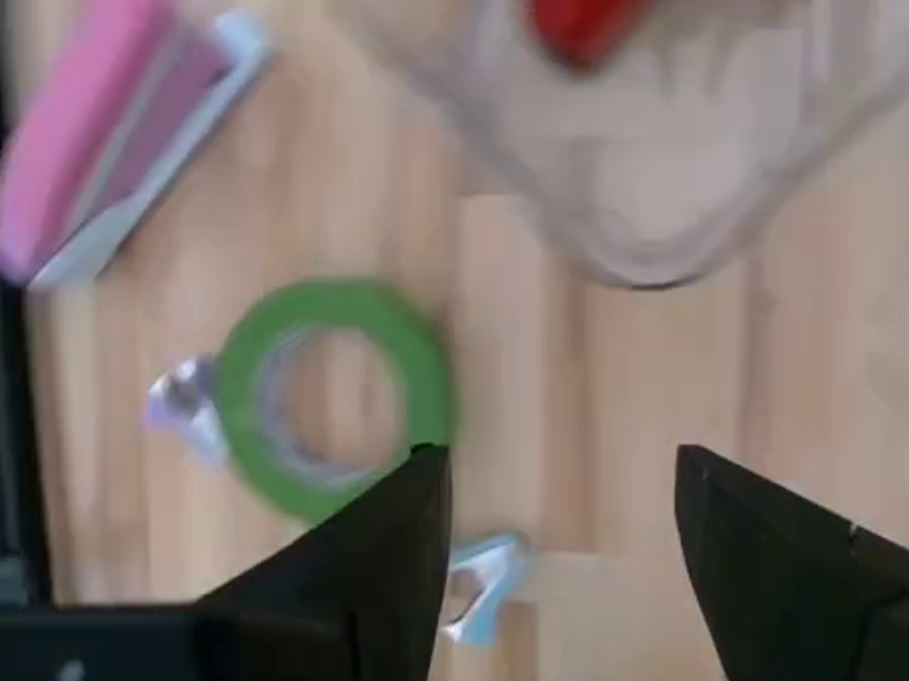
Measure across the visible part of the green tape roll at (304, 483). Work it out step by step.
Real span: about 12.1 cm
Edge pixels: (228, 448), (430, 325)
Span in pixels = sqrt((430 - 228)^2 + (448 - 325)^2) = 237 px
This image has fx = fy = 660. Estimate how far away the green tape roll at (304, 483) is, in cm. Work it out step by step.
Distance = focal length * real span / span in pixels = 660 * 12.1 / 237 = 33.7 cm
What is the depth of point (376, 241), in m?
0.327
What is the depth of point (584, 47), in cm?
26.6
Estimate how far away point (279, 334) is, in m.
0.314
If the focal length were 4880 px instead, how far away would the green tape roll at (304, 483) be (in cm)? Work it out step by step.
Distance = focal length * real span / span in pixels = 4880 * 12.1 / 237 = 249.1 cm
